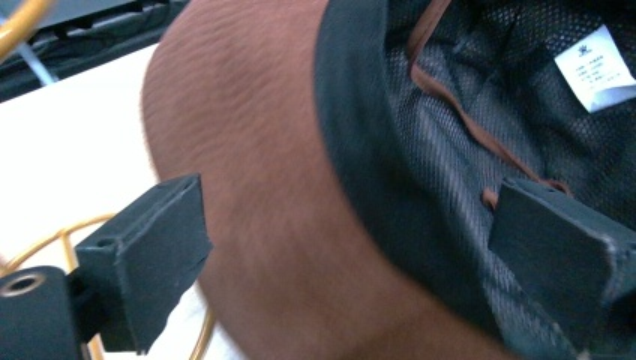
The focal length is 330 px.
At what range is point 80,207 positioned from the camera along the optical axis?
0.263 meters

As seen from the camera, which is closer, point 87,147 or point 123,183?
point 123,183

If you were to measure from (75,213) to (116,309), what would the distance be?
0.251 m

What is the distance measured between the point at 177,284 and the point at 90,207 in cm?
23.5

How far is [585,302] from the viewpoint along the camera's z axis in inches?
2.56

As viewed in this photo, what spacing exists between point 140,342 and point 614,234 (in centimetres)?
9.6

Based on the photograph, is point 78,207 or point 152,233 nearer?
point 152,233

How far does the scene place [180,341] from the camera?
0.648 feet

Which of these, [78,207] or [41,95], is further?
[41,95]

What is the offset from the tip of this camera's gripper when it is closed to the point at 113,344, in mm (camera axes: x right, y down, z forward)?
(-51, 26, -48)

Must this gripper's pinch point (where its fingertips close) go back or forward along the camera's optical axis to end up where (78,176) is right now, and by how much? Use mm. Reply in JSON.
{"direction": "forward", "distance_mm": 171}

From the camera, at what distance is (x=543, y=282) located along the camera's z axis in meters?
0.077

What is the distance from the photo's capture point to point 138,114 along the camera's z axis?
33.6cm

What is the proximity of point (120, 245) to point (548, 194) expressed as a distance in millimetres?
97

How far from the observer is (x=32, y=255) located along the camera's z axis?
0.777 feet

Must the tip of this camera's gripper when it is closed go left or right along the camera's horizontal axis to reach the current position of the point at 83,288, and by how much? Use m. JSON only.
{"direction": "left", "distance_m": 0.055}

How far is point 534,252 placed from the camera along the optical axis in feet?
0.259

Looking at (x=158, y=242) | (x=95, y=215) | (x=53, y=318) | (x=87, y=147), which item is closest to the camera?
(x=53, y=318)

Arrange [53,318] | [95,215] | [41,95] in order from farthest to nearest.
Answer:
[41,95]
[95,215]
[53,318]

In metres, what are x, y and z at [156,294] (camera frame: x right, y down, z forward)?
(-0.036, 0.025, 0.071)

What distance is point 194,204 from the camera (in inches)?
3.51

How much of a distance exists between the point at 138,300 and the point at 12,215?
28.6 centimetres

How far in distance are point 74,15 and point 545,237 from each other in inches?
70.55

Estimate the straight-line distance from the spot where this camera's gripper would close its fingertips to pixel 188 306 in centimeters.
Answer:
15.3

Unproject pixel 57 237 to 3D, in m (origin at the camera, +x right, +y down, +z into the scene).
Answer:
(-0.197, 0.043, 0.244)

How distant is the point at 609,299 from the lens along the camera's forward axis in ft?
0.199

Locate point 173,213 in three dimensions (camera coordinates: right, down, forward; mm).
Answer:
(-35, 8, 79)
